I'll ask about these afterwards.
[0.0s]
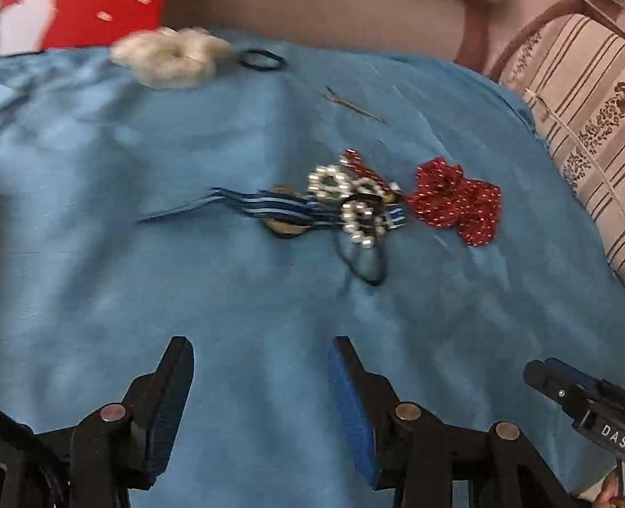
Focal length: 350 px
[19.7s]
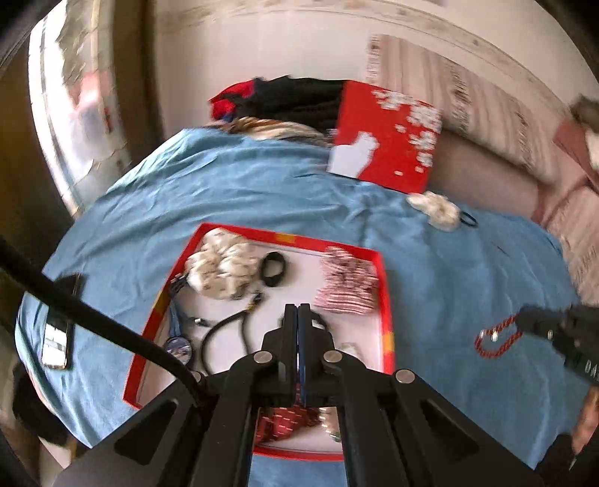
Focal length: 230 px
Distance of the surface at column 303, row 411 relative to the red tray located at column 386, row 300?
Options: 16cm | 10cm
16cm
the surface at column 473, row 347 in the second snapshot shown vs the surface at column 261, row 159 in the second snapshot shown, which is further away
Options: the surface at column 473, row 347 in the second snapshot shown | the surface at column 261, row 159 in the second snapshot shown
the surface at column 261, row 159 in the second snapshot shown
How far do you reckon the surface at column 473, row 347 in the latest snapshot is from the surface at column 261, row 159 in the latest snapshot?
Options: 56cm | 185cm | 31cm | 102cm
56cm
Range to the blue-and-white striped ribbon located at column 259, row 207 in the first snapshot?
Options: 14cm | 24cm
24cm
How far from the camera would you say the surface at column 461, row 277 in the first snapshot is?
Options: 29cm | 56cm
29cm
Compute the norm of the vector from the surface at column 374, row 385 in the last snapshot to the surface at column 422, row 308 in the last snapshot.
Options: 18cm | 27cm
27cm
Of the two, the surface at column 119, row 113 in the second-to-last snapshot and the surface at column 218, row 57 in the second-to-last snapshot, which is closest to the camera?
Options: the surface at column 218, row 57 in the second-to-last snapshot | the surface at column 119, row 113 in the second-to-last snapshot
the surface at column 119, row 113 in the second-to-last snapshot
